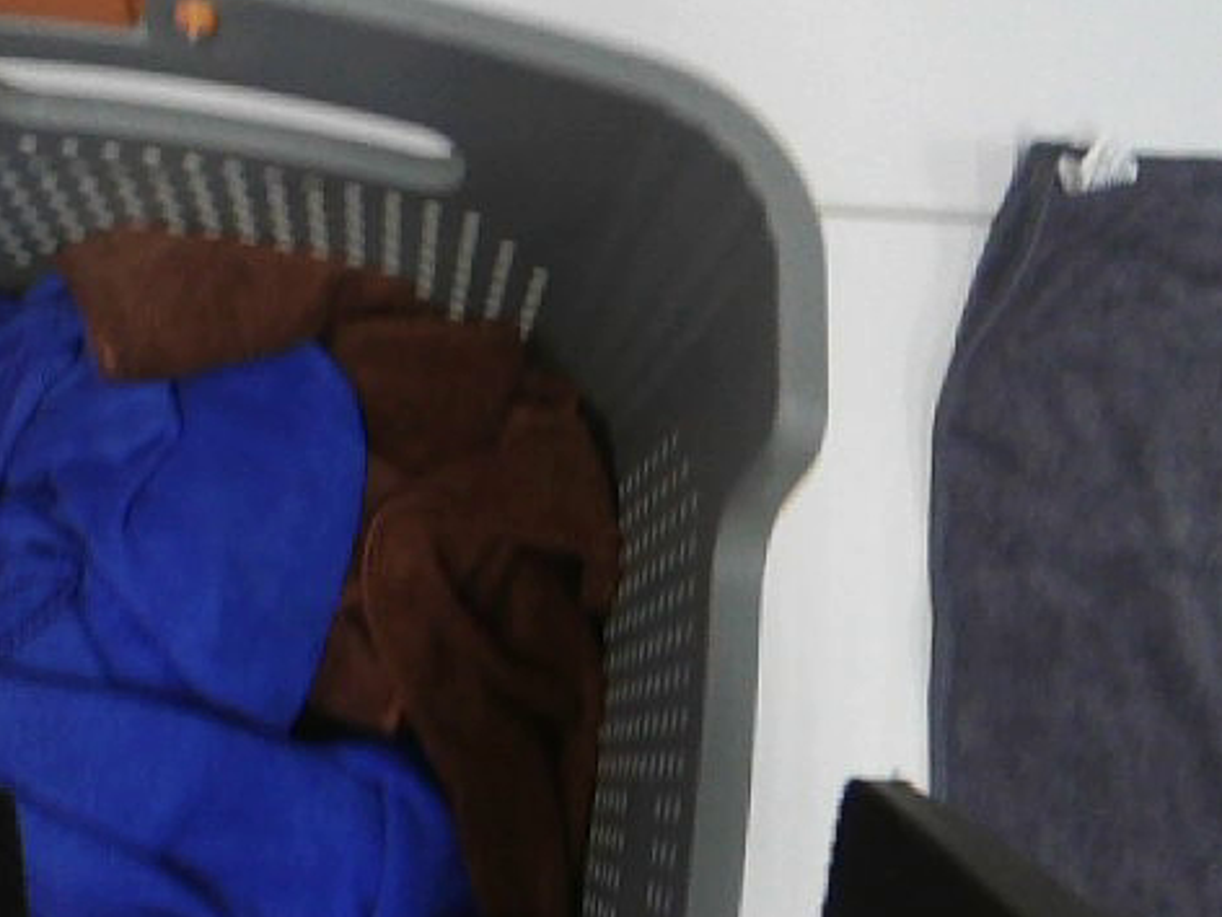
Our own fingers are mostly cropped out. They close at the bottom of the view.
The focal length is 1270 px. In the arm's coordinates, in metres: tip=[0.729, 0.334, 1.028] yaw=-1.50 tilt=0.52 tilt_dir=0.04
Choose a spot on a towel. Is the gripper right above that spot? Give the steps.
Towel: pixel (1104, 547)
Going straight down, the gripper lands at: (390, 787)
Offset right in the picture ~ 0.240 m
Offset up in the picture ~ 0.081 m
Picture right, in the arm's axes = (cos(yaw), sin(yaw)) = (cos(-1.50), sin(-1.50)) = (0.071, -0.997)
Picture up, in the arm's axes = (-sin(yaw), cos(yaw)) = (0.997, 0.071)
Move = offset right * picture right + offset up * picture up = 0.240 * (0.071, -0.997) + 0.081 * (0.997, 0.071) = (0.098, -0.234) m
New position = tip + move = (0.729, 0.334) + (0.098, -0.234) = (0.827, 0.100) m
Length of the move = sqrt(0.098**2 + (-0.234)**2) = 0.254 m
Lined up (within 0.02 m)? 0.254 >= 0.02, so no
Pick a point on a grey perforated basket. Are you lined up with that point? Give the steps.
Grey perforated basket: pixel (767, 314)
Going straight down, the gripper lands at: (390, 787)
Offset right in the picture ~ 0.070 m
Offset up in the picture ~ 0.095 m
Picture right, in the arm's axes = (cos(yaw), sin(yaw)) = (cos(-1.50), sin(-1.50)) = (0.071, -0.997)
Picture up, in the arm's axes = (-sin(yaw), cos(yaw)) = (0.997, 0.071)
Move = offset right * picture right + offset up * picture up = 0.070 * (0.071, -0.997) + 0.095 * (0.997, 0.071) = (0.100, -0.063) m
New position = tip + move = (0.729, 0.334) + (0.100, -0.063) = (0.829, 0.271) m
Length of the move = sqrt(0.100**2 + (-0.063)**2) = 0.118 m
Lined up (within 0.02 m)? 0.118 >= 0.02, so no
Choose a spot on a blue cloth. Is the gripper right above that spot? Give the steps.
Blue cloth: pixel (71, 703)
Going straight down, the gripper lands at: (390, 787)
Offset right in the picture ~ -0.083 m
Offset up in the picture ~ 0.020 m
Picture right, in the arm's axes = (cos(yaw), sin(yaw)) = (cos(-1.50), sin(-1.50)) = (0.071, -0.997)
Picture up, in the arm's axes = (-sin(yaw), cos(yaw)) = (0.997, 0.071)
Move = offset right * picture right + offset up * picture up = -0.083 * (0.071, -0.997) + 0.020 * (0.997, 0.071) = (0.014, 0.084) m
New position = tip + move = (0.729, 0.334) + (0.014, 0.084) = (0.743, 0.418) m
Length of the move = sqrt(0.014**2 + 0.084**2) = 0.085 m
Lined up (within 0.02 m)? 0.085 >= 0.02, so no
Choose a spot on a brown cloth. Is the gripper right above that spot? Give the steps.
Brown cloth: pixel (456, 547)
Going straight down, the gripper lands at: (390, 787)
Offset right in the picture ~ 0.019 m
Offset up in the picture ~ 0.068 m
Picture right, in the arm's axes = (cos(yaw), sin(yaw)) = (cos(-1.50), sin(-1.50)) = (0.071, -0.997)
Picture up, in the arm's axes = (-sin(yaw), cos(yaw)) = (0.997, 0.071)
Move = offset right * picture right + offset up * picture up = 0.019 * (0.071, -0.997) + 0.068 * (0.997, 0.071) = (0.069, -0.014) m
New position = tip + move = (0.729, 0.334) + (0.069, -0.014) = (0.798, 0.320) m
Length of the move = sqrt(0.069**2 + (-0.014)**2) = 0.070 m
Lined up (within 0.02 m)? 0.070 >= 0.02, so no
